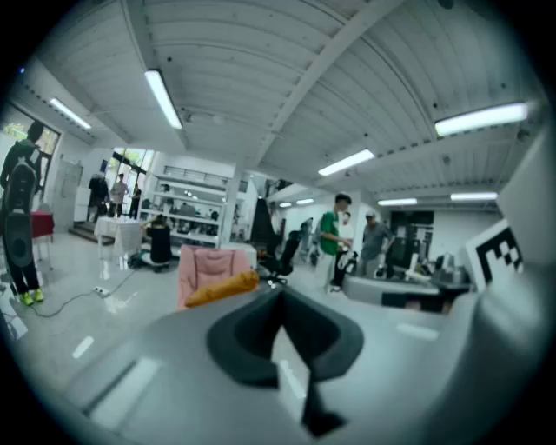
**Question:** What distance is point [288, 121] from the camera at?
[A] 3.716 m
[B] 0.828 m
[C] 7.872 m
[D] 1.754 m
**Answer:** D

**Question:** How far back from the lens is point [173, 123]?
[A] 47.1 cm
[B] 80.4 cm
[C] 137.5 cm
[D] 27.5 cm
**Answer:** C

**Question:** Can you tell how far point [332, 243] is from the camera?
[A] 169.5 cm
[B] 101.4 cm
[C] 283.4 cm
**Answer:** A

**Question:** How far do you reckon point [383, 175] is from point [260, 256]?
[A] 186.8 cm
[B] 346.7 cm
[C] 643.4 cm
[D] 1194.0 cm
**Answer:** B

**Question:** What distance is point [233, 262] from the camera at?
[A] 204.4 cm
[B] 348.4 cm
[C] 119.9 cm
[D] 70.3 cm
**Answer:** C

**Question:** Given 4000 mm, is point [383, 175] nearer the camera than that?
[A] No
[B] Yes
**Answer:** B

